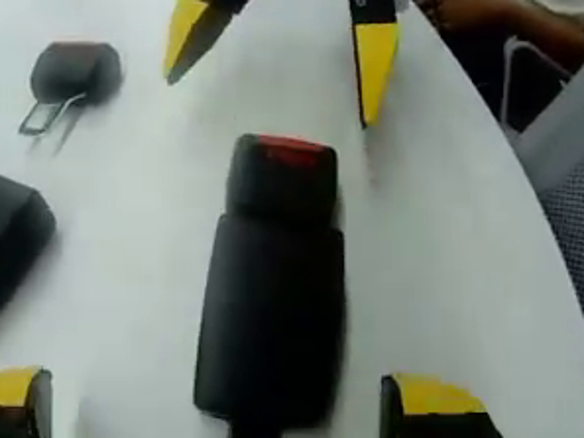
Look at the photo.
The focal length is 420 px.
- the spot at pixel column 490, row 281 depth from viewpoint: 197 millimetres.
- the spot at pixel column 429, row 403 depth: 97 millimetres.
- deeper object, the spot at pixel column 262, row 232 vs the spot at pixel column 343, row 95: The spot at pixel column 343, row 95.
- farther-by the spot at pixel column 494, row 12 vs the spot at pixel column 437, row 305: 446 millimetres.
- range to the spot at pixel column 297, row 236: 158 millimetres.
